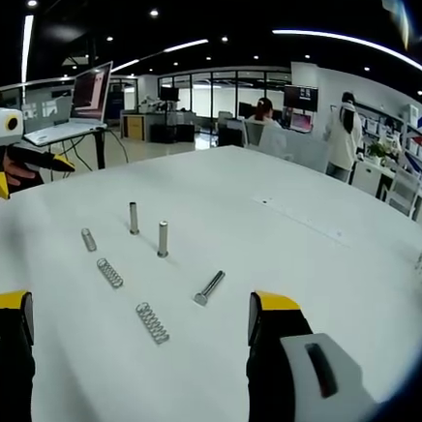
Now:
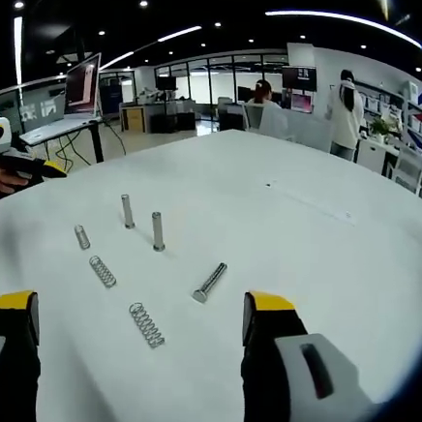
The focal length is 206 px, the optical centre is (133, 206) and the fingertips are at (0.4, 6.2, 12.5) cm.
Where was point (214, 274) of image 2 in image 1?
[213, 280]
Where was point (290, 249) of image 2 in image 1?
[283, 262]
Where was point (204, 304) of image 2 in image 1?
[205, 307]
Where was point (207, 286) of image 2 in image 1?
[208, 290]
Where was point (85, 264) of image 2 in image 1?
[92, 266]
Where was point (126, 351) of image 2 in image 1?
[133, 347]
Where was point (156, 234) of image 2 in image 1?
[161, 241]
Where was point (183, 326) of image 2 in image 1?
[186, 326]
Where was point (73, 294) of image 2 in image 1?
[80, 293]
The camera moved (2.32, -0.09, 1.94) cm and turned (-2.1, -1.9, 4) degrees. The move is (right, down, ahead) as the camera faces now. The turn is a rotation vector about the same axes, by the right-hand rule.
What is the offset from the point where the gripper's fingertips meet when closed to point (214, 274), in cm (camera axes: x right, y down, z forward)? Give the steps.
Same point in image 1: (213, 280)
Lens distortion: too large to triangulate
Depth ≈ 21.8 cm
Right of the camera ≈ 9.5 cm
Down from the camera ≈ 8.0 cm
Offset = (right, down, depth) − fingertips = (9.5, 8.0, 21.8) − (0.4, 6.2, 12.5) = (9.1, 1.8, 9.3) cm
Between the fingers? no
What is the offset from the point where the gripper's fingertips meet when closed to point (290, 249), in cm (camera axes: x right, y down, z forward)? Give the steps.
Same point in image 1: (283, 262)
Lens distortion: too large to triangulate
Depth ≈ 23.2 cm
Right of the camera ≈ 23.1 cm
Down from the camera ≈ 6.3 cm
Offset = (right, down, depth) − fingertips = (23.1, 6.3, 23.2) − (0.4, 6.2, 12.5) = (22.7, 0.1, 10.7) cm
Between the fingers? no
